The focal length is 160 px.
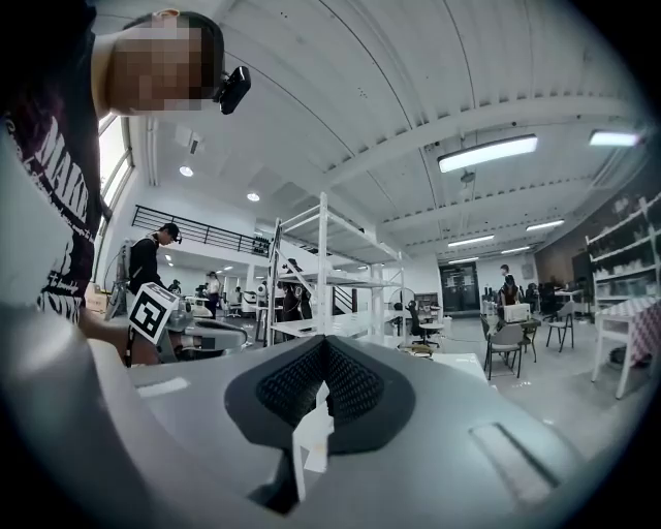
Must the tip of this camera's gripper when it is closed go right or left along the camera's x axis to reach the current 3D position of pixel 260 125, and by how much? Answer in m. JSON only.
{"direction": "left", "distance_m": 0.701}

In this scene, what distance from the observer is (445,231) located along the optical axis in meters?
3.706

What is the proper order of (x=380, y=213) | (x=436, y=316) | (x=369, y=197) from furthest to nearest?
(x=436, y=316) > (x=380, y=213) > (x=369, y=197)

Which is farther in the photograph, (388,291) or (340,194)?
(388,291)

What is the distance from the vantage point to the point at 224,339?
0.193 metres

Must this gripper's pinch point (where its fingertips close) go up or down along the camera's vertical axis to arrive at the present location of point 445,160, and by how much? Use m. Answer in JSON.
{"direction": "up", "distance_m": 1.067}

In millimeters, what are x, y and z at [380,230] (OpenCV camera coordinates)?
(1153, -664, 3354)

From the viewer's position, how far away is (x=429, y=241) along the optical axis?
14.715ft

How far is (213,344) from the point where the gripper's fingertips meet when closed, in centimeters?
19.1

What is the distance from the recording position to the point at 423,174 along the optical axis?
6.120 feet

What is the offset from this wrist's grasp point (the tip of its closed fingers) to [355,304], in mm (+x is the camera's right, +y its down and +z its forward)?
(986, 1553, 5435)

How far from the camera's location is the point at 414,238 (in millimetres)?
4308

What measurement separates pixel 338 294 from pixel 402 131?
5.498m

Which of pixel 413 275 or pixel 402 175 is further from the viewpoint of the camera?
pixel 413 275

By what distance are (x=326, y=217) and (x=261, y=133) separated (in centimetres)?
132.1

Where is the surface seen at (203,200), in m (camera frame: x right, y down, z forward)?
(-5.036, -2.401, 5.053)

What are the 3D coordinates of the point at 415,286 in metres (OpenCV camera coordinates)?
(3.168, 0.959, 5.225)

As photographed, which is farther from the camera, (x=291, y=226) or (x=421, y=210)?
(x=421, y=210)

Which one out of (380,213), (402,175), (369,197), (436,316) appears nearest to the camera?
(402,175)

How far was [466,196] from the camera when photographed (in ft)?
7.133

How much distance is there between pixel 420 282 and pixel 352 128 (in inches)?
210.45

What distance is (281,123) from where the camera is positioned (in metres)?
1.247

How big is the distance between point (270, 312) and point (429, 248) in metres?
5.086

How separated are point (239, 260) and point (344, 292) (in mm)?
4627

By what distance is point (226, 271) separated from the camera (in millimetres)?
6384

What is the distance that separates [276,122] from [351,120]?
76.1 cm

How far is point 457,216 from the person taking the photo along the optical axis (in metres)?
2.867
